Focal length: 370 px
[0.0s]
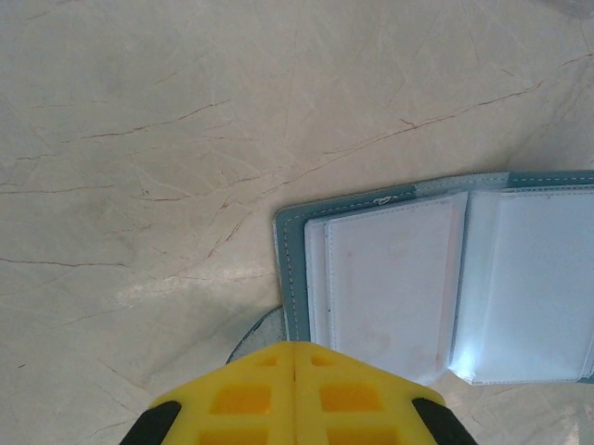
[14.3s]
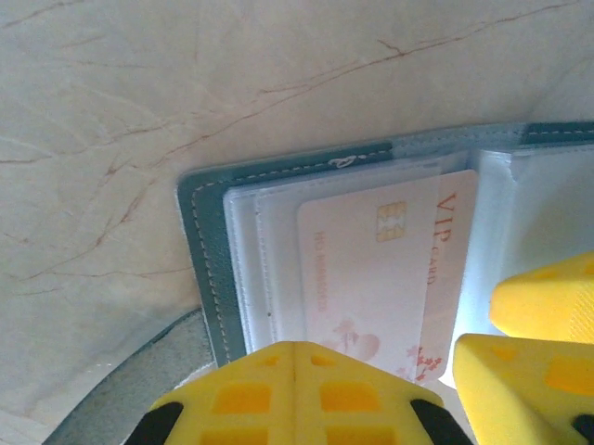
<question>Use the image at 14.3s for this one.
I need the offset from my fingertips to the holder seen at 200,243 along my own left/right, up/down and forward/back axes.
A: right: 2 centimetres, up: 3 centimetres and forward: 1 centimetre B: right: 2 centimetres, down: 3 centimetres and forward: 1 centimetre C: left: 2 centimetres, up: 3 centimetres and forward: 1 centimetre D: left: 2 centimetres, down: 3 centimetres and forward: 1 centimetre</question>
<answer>C: left: 2 centimetres, up: 3 centimetres and forward: 1 centimetre</answer>
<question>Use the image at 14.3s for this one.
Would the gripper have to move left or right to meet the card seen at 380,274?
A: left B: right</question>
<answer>B: right</answer>
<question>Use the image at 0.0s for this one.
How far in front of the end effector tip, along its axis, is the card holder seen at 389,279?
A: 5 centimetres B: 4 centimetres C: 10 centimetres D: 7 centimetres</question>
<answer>A: 5 centimetres</answer>
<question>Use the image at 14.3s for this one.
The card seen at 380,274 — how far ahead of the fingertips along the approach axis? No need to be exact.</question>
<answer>2 centimetres</answer>
